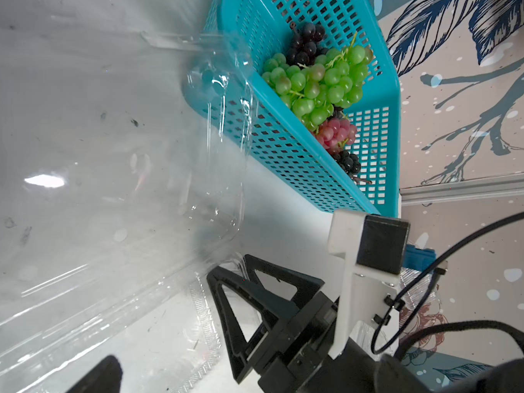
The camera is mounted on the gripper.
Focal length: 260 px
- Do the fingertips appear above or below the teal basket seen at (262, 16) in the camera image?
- below
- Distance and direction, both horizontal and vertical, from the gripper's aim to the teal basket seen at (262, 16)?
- right 2.1 centimetres, up 15.7 centimetres
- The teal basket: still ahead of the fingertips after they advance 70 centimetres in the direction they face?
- no
